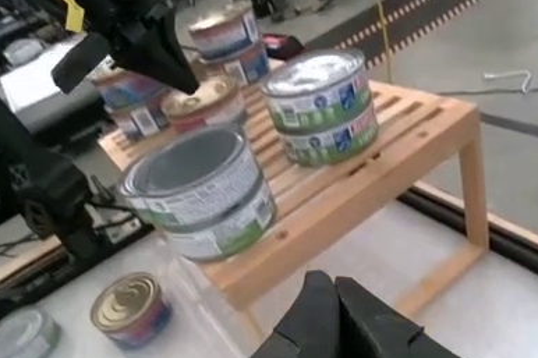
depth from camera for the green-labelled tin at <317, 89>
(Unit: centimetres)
32.8 centimetres
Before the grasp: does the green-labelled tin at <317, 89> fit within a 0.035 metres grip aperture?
no
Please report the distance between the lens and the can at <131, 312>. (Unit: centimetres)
50.4 centimetres
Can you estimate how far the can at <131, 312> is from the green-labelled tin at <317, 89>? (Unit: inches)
13.1 inches
